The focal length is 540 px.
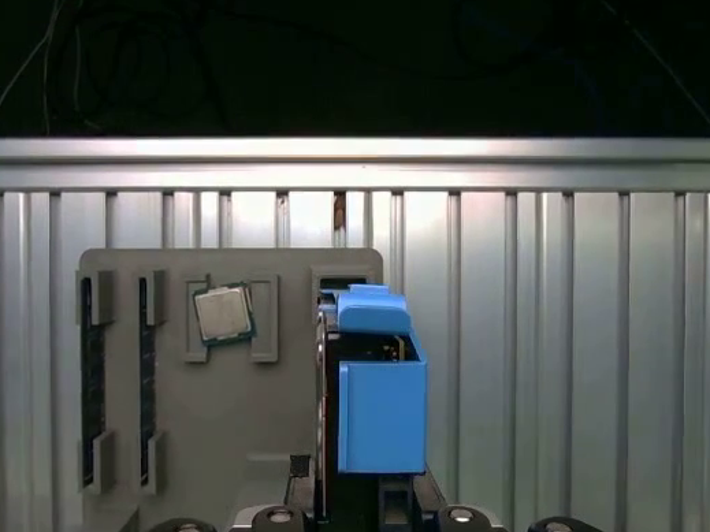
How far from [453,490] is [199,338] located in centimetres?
20.6

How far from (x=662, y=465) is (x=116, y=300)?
1.300ft

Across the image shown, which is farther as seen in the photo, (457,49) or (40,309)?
(457,49)

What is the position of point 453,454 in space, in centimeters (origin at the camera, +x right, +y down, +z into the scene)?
(6.9, 13.2, 38.0)

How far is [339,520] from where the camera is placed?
12.1 cm

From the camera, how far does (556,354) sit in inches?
15.06

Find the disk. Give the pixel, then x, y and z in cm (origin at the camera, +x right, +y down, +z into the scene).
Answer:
(382, 400), at (0.6, 2.8, 11.5)

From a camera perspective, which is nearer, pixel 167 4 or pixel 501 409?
pixel 501 409

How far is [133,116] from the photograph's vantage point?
46.31 inches

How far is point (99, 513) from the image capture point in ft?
1.161

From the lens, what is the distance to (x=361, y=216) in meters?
0.376

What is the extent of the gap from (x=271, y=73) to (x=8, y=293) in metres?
0.930

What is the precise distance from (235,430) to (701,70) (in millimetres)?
1318

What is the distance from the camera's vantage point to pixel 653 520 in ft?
1.267

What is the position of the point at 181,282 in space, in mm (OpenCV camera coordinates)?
(-117, 11, 358)

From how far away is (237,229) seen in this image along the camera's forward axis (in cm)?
37.2

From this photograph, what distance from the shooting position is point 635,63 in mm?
1209

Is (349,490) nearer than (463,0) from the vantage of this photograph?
Yes

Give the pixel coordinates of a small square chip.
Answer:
(222, 315)
